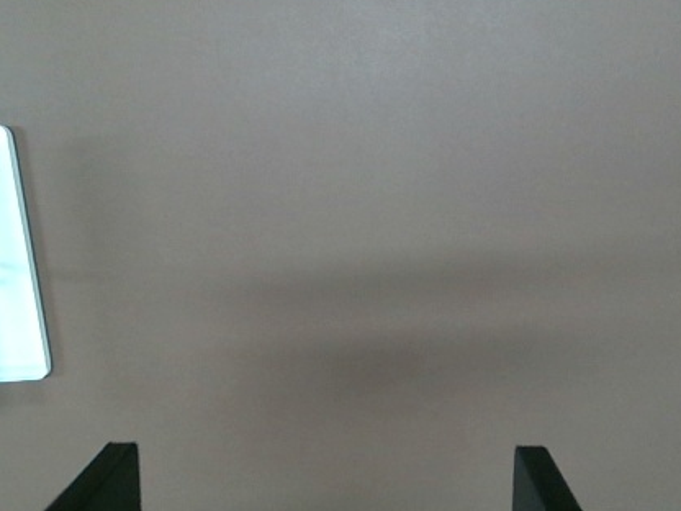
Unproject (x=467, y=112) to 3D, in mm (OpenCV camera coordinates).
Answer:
(109, -123, 534)

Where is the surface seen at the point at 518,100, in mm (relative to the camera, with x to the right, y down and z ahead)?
(152, -132, 528)

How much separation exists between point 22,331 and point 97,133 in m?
0.20

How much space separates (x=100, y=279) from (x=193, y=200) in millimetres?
118

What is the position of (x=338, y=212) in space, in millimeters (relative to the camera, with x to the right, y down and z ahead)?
(-2, -39, 563)

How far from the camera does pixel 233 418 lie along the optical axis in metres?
0.61

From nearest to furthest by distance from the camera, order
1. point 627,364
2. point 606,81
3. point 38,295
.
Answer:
point 606,81, point 627,364, point 38,295

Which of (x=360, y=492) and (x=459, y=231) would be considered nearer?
(x=459, y=231)

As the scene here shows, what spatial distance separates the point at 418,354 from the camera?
1.910 ft

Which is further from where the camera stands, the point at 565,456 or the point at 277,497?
the point at 277,497

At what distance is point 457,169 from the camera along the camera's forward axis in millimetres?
545

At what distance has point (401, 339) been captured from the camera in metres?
0.58

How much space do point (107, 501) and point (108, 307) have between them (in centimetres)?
49.6

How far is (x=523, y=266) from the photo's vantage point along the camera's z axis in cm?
55.6

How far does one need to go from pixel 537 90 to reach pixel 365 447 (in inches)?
14.16

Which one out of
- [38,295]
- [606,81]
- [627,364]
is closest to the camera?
[606,81]

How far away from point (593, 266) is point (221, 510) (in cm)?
42.1

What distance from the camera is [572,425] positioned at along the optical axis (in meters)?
0.58

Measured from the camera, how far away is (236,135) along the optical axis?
55.9 centimetres

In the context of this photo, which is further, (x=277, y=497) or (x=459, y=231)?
(x=277, y=497)

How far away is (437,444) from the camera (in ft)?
1.96

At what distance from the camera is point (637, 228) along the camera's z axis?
53.9cm

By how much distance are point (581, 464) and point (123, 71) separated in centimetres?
54.7
